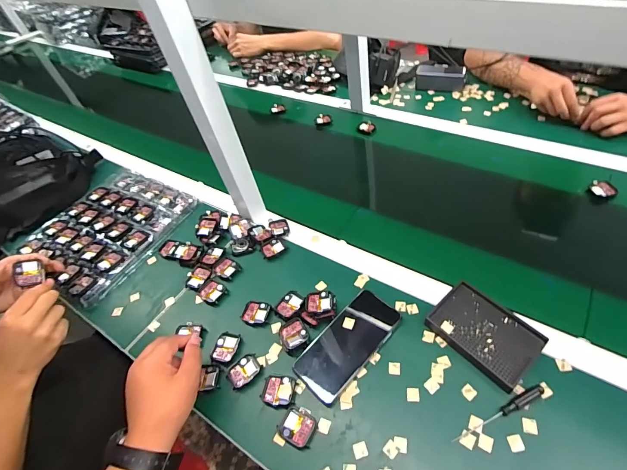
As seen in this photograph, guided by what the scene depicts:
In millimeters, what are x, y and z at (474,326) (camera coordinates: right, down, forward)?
(229, 129, 477)

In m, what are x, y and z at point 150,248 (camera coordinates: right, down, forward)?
(-0.311, 0.024, 0.697)

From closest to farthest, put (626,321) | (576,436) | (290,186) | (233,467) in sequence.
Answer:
(576,436) < (626,321) < (290,186) < (233,467)

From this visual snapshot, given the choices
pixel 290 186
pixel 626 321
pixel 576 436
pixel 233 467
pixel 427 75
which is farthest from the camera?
pixel 233 467

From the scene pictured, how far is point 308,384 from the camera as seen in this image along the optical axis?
48.5 cm

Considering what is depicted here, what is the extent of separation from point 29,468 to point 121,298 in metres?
0.308

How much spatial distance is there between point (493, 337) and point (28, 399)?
0.679 metres

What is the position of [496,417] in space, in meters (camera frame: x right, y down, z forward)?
(0.225, 0.223, 0.415)

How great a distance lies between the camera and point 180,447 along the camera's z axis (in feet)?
3.627

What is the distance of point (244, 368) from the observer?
0.513 meters

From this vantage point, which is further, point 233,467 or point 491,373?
point 233,467

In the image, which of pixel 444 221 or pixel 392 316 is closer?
pixel 392 316

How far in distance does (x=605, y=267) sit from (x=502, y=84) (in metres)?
0.596

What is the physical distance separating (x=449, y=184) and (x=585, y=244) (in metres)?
0.471

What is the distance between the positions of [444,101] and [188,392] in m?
0.864

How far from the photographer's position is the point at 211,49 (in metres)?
1.367

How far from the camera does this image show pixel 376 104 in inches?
36.42

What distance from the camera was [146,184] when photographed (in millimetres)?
813

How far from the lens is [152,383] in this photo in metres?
0.431

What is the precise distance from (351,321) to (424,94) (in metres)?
0.704

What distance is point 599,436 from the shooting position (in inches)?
15.20

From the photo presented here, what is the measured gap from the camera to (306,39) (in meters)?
1.203

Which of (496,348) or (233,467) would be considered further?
(233,467)
